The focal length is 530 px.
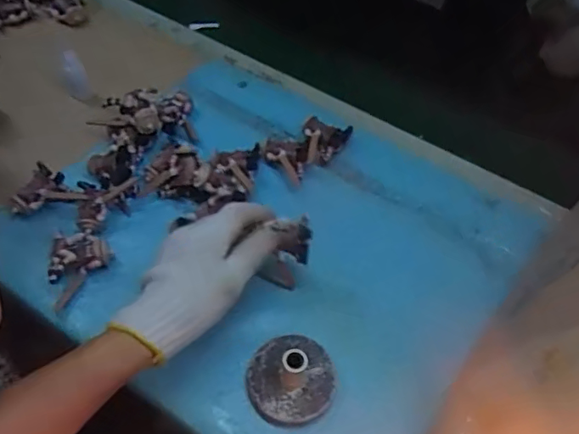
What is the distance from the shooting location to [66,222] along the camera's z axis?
57.1cm

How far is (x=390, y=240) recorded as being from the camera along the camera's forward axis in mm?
584

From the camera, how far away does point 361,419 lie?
46.8 centimetres

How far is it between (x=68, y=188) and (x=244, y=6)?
54.1 centimetres

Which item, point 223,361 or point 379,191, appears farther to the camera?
point 379,191

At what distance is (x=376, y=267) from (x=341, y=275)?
40 mm

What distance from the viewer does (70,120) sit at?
650 mm

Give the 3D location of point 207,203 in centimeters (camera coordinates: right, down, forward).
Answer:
(-8.7, -1.4, 56.5)

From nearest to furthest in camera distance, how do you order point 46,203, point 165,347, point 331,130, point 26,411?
point 26,411 < point 165,347 < point 46,203 < point 331,130

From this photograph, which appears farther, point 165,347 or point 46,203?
point 46,203

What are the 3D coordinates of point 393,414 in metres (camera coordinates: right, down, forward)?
(0.092, 0.174, 0.468)

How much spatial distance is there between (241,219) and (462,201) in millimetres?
285

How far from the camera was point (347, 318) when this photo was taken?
1.730 ft

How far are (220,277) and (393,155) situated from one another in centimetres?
29.5

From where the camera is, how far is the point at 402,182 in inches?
24.64

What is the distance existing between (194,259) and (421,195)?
0.297m

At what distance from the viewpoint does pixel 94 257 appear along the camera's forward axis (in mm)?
527

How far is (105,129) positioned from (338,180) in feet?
0.946

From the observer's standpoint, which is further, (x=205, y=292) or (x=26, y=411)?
(x=205, y=292)

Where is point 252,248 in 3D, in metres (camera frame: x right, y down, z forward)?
(-0.033, 0.028, 0.471)

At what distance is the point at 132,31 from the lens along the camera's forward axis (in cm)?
77.2

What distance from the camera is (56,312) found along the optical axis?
51.2cm

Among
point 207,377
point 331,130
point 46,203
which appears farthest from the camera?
point 331,130
